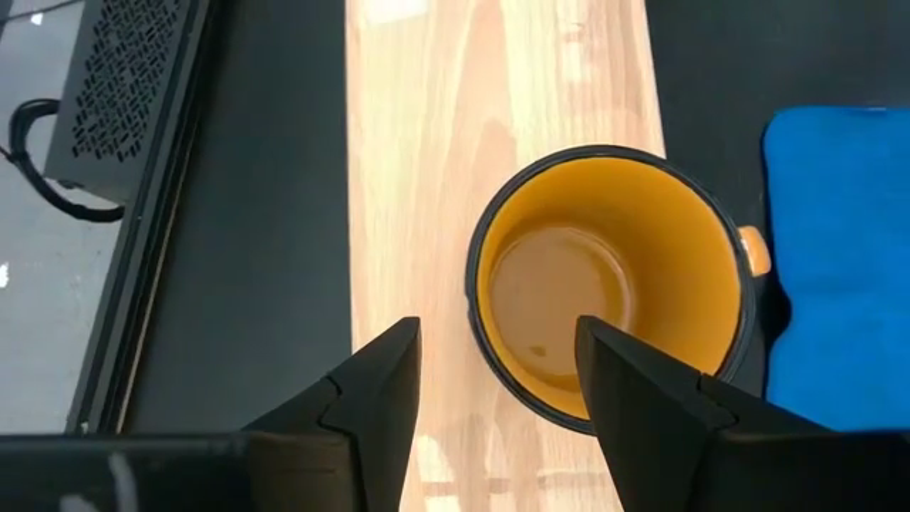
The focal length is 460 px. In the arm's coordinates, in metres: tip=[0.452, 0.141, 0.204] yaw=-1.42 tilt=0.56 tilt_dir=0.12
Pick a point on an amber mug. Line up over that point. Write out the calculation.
Amber mug: pixel (617, 212)
Spot straight below the gripper: (485, 347)
Error right in the image ≈ 0.064 m
Error up in the image ≈ 0.061 m
Image right, in the arm's axes = (cos(yaw), sin(yaw)) = (cos(-1.42), sin(-1.42)) = (0.150, -0.989)
Image up, in the arm's axes = (-sin(yaw), cos(yaw)) = (0.989, 0.150)
Move = error right × image right + error up × image up = 0.064 × (0.150, -0.989) + 0.061 × (0.989, 0.150) = (0.070, -0.054) m
Target = tip + move = (0.452, 0.141) + (0.070, -0.054) = (0.522, 0.087) m
Length of the move = √(0.070² + (-0.054)²) = 0.088 m
Already lined up (within 0.02 m)? 0.088 ≥ 0.02, so no
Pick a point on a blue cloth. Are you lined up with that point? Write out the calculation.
Blue cloth: pixel (835, 148)
Spot straight below the gripper: (485, 347)
Error right in the image ≈ 0.249 m
Error up in the image ≈ 0.135 m
Image right, in the arm's axes = (cos(yaw), sin(yaw)) = (cos(-1.42), sin(-1.42)) = (0.150, -0.989)
Image up, in the arm's axes = (-sin(yaw), cos(yaw)) = (0.989, 0.150)
Move = error right × image right + error up × image up = 0.249 × (0.150, -0.989) + 0.135 × (0.989, 0.150) = (0.171, -0.226) m
Target = tip + move = (0.452, 0.141) + (0.171, -0.226) = (0.623, -0.085) m
Length of the move = √(0.171² + (-0.226)²) = 0.283 m
Lined up (within 0.02 m)? 0.283 ≥ 0.02, so no
